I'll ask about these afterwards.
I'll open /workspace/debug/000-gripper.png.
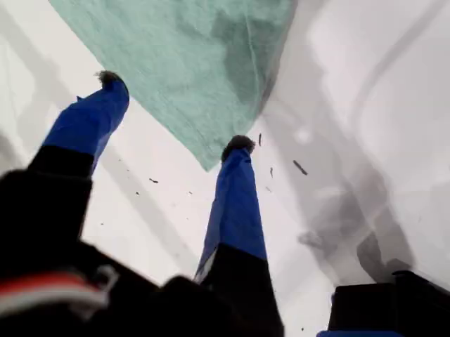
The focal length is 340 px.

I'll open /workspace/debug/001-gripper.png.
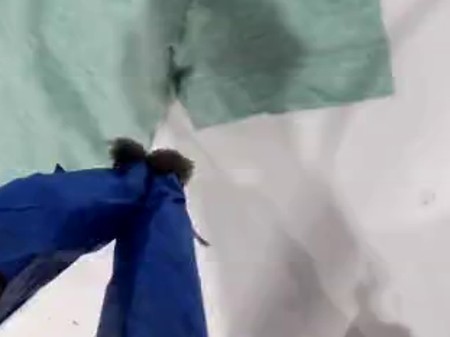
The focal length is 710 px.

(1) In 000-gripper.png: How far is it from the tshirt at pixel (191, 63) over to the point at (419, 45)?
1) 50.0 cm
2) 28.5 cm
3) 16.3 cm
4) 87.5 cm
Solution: 3)
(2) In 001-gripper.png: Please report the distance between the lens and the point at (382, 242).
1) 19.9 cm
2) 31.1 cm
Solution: 2)
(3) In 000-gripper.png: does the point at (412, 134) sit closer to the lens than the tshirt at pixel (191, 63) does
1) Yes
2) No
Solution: 1)
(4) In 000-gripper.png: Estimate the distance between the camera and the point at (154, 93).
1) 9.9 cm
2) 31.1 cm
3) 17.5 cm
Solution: 2)
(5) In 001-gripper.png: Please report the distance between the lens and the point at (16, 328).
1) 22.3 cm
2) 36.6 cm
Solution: 2)
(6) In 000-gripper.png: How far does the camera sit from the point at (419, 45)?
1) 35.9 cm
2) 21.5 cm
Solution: 2)
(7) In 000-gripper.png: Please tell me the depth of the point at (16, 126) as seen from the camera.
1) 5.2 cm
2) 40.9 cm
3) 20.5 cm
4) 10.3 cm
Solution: 2)
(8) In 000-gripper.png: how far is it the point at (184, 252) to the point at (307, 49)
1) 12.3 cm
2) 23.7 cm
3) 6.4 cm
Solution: 2)
